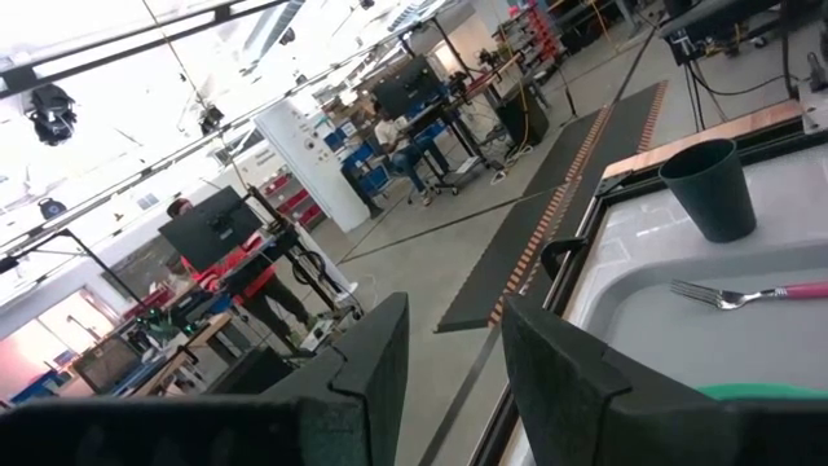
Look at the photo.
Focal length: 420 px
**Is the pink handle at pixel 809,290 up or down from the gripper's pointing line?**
You'd move down.

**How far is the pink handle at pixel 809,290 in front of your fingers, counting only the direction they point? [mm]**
249 mm along the approach axis.

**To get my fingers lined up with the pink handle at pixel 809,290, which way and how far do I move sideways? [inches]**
Best guess: 13.8 in to the right.

